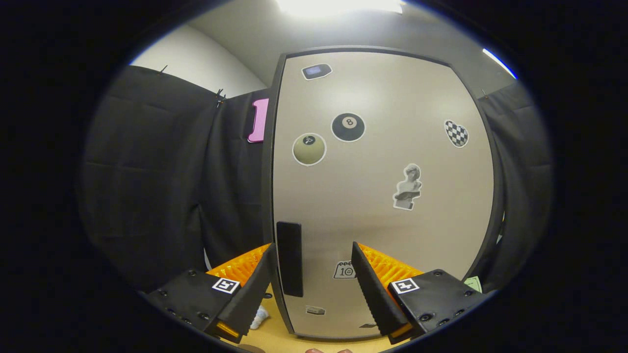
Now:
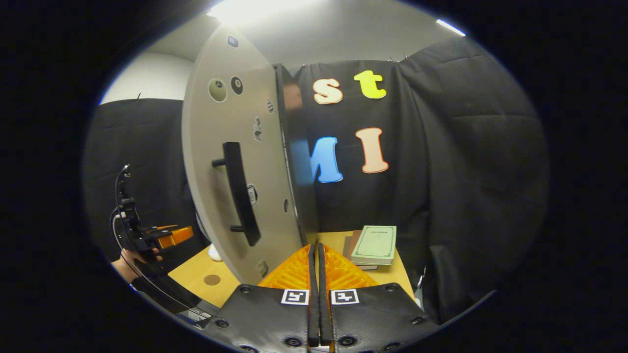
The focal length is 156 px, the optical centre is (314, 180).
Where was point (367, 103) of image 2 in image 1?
hidden
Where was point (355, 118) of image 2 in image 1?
hidden
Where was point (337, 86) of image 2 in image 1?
hidden
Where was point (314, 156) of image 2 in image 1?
hidden
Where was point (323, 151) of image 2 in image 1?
hidden
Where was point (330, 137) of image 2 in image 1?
hidden
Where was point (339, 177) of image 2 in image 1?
hidden
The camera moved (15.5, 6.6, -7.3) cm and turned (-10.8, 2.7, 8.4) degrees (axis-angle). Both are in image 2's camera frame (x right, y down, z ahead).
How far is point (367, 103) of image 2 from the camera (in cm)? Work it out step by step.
Match in image 1: hidden, so can't triangulate
Depth ≈ 78.9 cm
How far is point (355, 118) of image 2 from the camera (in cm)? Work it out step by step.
Match in image 1: hidden, so can't triangulate
Depth ≈ 81.1 cm
